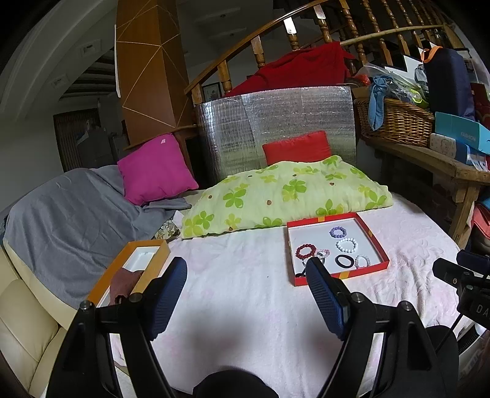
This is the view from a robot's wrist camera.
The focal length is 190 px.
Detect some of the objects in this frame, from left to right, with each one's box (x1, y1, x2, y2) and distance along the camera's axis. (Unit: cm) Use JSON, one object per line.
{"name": "brown cloth pouch", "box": [109, 268, 143, 305], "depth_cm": 45.7}
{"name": "magenta pillow", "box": [117, 133, 198, 206], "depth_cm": 87.2}
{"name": "green floral quilt", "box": [182, 156, 393, 238], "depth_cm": 69.4}
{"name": "red pillow", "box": [262, 130, 331, 166], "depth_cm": 105.6}
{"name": "red shallow box", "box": [287, 212, 389, 286], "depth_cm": 59.2}

